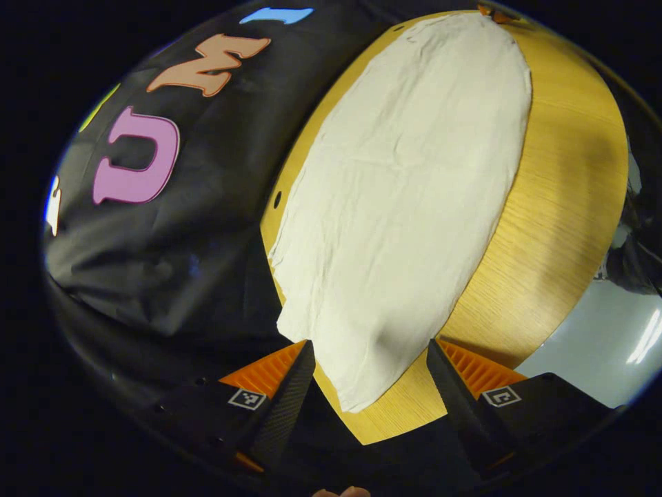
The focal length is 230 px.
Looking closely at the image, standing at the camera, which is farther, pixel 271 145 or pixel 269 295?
pixel 269 295

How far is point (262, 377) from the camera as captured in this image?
3.63 inches

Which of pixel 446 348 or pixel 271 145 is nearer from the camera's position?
pixel 446 348

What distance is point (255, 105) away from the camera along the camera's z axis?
1.916ft

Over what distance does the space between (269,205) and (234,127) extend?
35.5cm

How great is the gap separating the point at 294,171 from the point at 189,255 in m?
0.500

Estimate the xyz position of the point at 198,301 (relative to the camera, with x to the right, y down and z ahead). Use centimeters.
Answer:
(-53.3, 22.6, 73.6)

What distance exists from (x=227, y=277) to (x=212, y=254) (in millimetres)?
119

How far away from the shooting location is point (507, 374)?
64mm

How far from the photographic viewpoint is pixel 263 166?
2.403 ft

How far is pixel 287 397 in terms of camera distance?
0.081 meters

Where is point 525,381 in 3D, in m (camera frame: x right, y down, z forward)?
(0.079, 0.066, 0.048)

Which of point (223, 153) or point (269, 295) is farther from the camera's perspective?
point (269, 295)

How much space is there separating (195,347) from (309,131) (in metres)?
1.006

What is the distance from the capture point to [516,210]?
0.101 m

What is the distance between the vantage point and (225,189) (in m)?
0.695

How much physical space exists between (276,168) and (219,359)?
867 millimetres

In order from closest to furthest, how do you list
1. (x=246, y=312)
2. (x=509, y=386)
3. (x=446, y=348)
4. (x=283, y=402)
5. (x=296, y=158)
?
(x=509, y=386), (x=283, y=402), (x=446, y=348), (x=296, y=158), (x=246, y=312)

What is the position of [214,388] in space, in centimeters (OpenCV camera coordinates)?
(-5.7, 7.0, 7.0)

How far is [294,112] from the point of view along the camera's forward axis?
648mm

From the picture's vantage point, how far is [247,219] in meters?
0.792

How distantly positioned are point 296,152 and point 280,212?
24.7cm

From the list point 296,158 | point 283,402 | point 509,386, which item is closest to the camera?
point 509,386
